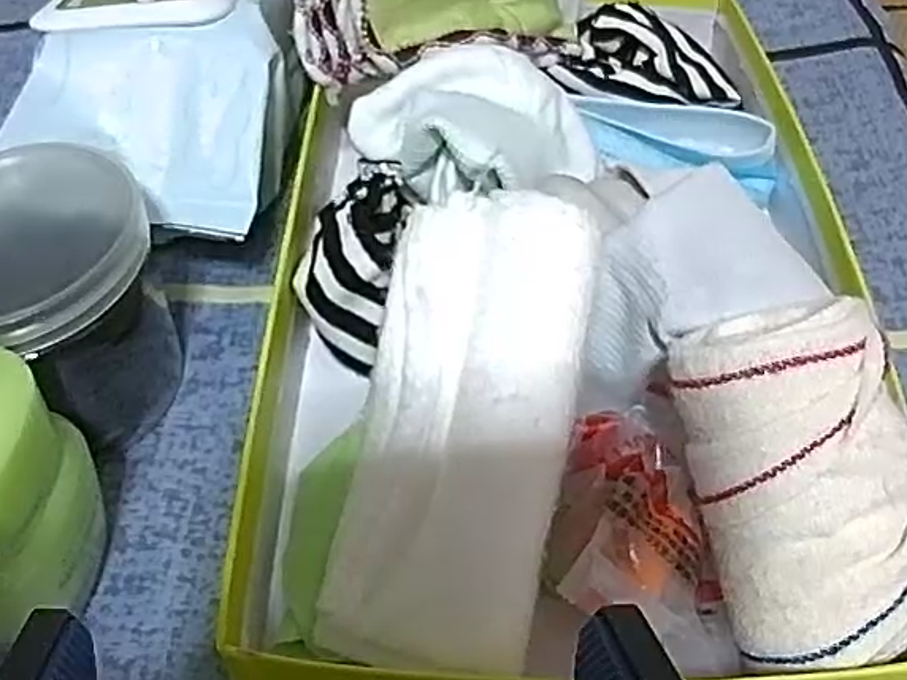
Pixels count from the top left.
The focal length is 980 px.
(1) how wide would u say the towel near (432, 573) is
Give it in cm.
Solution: My estimate is 4.3 cm.
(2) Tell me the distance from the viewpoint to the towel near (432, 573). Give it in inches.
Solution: 7.7 in.
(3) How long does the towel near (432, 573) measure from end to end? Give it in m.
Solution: It's about 0.101 m long.
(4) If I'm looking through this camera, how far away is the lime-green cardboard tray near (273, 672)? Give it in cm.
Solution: Depth: 18.8 cm.
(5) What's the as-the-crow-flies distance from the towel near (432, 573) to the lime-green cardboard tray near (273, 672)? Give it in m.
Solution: 0.038 m
